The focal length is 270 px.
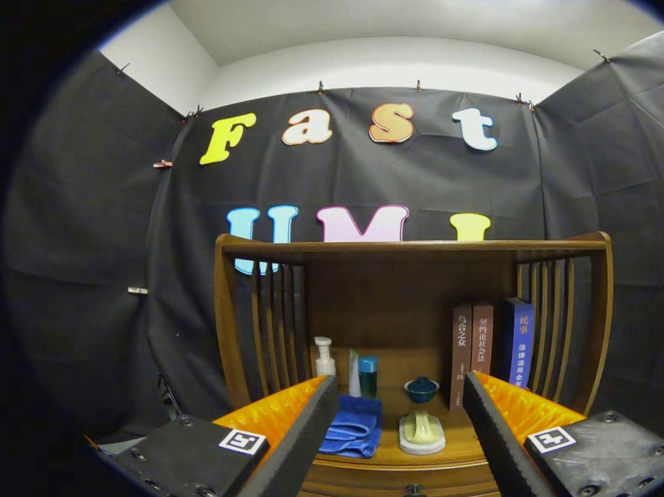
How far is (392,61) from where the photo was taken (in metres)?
1.253

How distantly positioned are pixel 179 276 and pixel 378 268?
0.948 meters

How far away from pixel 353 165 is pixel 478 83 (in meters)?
0.975

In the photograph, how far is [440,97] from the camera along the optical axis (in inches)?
42.51

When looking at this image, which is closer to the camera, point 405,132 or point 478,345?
point 478,345

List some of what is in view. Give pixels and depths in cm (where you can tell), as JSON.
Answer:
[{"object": "folded blue cloth", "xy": [353, 428], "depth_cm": 34.3}, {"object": "pale stand", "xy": [421, 433], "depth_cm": 32.0}, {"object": "wooden cabinet", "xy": [395, 484]}]

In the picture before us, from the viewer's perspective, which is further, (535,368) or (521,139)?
(521,139)

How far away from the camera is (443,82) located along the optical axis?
114.4 centimetres

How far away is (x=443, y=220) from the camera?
948 millimetres

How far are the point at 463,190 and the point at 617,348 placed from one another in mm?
908

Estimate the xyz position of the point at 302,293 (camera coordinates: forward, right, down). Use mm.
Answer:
(673, -76, 128)

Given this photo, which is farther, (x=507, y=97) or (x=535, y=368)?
(x=507, y=97)

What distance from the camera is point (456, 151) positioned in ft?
3.265

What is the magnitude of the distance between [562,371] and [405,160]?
3.234ft

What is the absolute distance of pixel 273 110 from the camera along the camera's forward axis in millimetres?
1205

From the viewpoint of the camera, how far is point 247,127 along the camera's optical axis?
1.202 meters

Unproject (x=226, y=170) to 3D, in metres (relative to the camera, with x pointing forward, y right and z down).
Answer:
(1.160, -0.506, -0.407)

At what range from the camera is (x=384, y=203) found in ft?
3.278
